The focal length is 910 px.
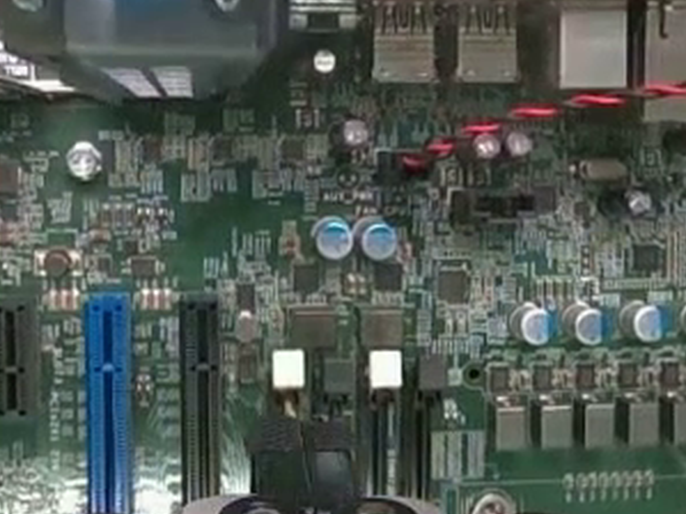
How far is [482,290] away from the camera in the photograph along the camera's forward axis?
0.706 ft

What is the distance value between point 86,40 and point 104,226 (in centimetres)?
11.3

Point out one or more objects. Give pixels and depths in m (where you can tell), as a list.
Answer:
- green motherboard (216, 230): 0.203 m
- red cable (627, 90)

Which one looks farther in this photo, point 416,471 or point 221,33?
point 416,471

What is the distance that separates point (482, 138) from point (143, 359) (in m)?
0.09

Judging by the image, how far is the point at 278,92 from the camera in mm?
202

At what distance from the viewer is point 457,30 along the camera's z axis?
19.1 cm

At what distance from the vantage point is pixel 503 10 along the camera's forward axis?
0.623ft

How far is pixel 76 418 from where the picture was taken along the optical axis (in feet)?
0.67

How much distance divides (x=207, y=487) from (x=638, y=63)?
0.13 metres

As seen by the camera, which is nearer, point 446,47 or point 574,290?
point 446,47

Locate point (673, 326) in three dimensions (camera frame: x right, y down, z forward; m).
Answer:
(0.077, 0.016, 0.224)

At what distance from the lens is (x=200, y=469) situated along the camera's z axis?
20.6cm

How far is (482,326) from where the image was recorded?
216 millimetres

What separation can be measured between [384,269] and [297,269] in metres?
0.02

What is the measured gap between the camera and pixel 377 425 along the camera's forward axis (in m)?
0.21

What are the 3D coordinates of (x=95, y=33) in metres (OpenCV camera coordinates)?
(-0.026, -0.023, 0.090)

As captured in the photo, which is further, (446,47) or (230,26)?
(446,47)
